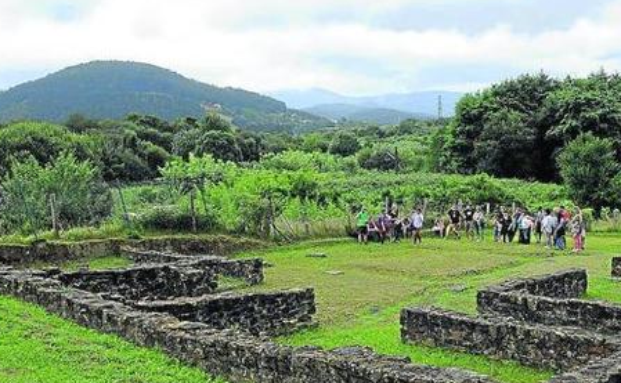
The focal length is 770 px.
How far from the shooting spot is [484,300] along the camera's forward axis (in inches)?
708

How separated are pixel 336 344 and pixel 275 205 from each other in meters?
19.8

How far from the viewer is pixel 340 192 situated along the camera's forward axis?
42948 mm

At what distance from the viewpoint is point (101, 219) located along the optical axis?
3458 cm

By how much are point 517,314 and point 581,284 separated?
16.7 feet

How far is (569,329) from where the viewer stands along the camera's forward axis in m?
14.1

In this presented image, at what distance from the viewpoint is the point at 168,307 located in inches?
629

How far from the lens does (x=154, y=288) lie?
2135cm

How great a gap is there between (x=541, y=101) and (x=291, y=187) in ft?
119

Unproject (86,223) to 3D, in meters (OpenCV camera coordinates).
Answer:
(-9.88, 1.40, 34.28)

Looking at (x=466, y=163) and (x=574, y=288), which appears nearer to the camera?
(x=574, y=288)

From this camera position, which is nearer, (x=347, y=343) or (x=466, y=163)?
(x=347, y=343)

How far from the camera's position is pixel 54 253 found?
28.8 m

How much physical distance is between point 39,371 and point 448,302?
12.0 metres

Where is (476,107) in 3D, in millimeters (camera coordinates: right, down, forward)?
(14371, -7302, 66789)

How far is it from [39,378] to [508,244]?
26.1m

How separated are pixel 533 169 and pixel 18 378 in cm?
5686

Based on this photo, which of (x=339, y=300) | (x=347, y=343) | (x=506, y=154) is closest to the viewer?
(x=347, y=343)

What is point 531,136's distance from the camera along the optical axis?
205 ft

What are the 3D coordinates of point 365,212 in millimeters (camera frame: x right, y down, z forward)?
(2526, 947, 35278)

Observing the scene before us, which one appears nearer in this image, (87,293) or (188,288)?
(87,293)

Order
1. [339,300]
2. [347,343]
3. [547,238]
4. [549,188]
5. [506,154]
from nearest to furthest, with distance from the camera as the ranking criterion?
[347,343] < [339,300] < [547,238] < [549,188] < [506,154]

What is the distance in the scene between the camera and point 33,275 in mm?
18430
